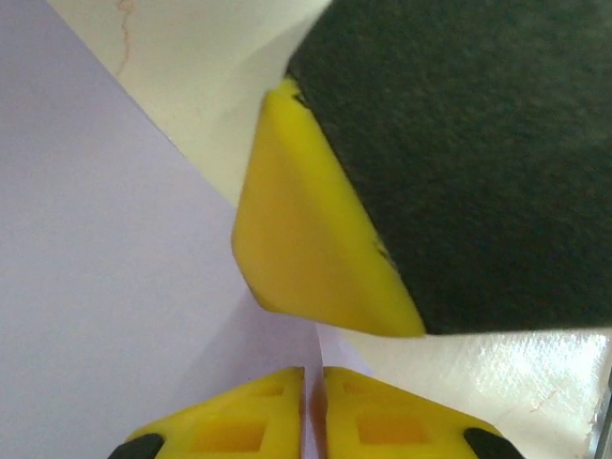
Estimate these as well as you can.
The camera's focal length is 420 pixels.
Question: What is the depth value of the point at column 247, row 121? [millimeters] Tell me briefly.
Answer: 131 mm or so.

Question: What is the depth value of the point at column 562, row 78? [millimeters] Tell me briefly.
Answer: 35 mm or so.

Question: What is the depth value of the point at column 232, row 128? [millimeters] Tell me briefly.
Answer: 128 mm or so.

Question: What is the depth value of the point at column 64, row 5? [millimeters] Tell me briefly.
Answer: 108 mm or so.

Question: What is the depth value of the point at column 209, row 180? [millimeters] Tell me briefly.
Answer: 122 mm or so.

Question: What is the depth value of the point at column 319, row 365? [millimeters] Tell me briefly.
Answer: 133 mm or so.

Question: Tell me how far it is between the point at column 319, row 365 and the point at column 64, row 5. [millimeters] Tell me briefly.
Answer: roughly 123 mm

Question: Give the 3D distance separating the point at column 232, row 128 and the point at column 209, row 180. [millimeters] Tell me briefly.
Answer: Looks like 18 mm.

